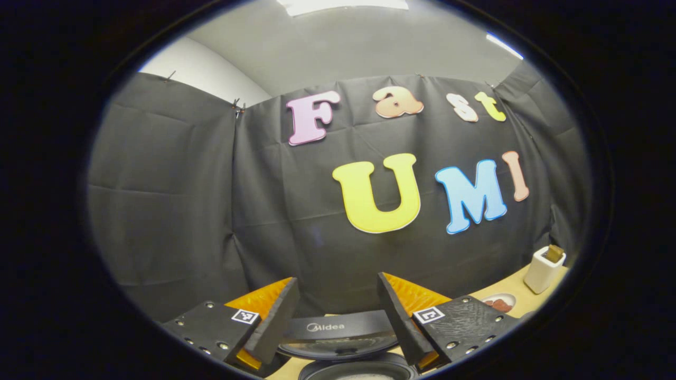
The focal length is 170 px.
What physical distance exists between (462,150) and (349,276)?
82.3 centimetres

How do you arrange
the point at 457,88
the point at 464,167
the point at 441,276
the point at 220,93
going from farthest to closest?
the point at 220,93
the point at 457,88
the point at 464,167
the point at 441,276

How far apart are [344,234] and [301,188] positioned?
11.25 inches

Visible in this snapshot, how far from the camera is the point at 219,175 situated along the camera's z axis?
28.47 inches

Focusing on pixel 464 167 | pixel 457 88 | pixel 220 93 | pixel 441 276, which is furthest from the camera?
pixel 220 93

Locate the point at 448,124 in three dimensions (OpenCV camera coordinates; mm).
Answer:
(567, -385, 664)

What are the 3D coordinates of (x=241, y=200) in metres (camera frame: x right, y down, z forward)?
(-0.487, 0.057, 0.749)

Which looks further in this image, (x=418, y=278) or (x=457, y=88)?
(x=457, y=88)

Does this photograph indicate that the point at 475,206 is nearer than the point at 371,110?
Yes

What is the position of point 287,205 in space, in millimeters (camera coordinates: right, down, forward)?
(-222, 72, 704)

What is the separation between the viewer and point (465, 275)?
19.81 inches

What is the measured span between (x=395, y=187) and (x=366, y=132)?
321 millimetres

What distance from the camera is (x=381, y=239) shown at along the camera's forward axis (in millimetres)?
612

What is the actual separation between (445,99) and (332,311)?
1.397 meters

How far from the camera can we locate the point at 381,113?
0.743 m

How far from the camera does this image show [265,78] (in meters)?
1.907

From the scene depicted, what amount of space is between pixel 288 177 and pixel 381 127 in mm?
504

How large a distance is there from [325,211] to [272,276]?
433 mm

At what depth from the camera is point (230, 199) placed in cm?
75.6

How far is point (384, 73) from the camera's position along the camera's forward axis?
1.897m

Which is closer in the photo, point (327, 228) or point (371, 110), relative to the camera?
point (327, 228)

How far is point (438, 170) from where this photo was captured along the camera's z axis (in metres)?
0.632

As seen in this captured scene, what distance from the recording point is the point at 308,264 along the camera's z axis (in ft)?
2.073
